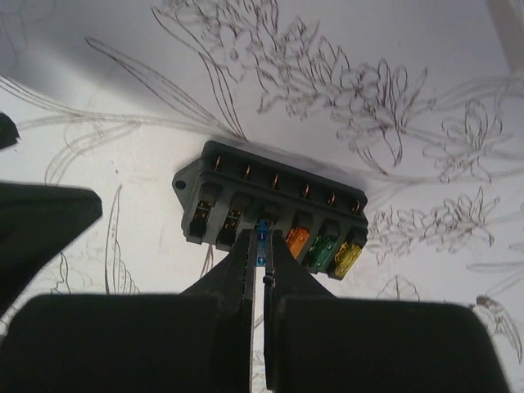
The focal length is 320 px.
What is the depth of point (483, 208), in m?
0.196
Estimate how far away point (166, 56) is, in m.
0.145
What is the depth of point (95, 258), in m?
0.200
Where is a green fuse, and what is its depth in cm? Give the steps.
Position in the image: (321, 251)
Endpoints: (309, 250), (331, 255)
Apparent size = √((331 − 309)² + (255 − 250)²) = 23 px
Physical size ≈ 1.2 cm
Depth = focal length × physical size / apparent size = 320 × 1.2 / 23 = 16.7 cm
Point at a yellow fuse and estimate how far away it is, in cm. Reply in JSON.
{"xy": [348, 253], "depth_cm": 17.4}
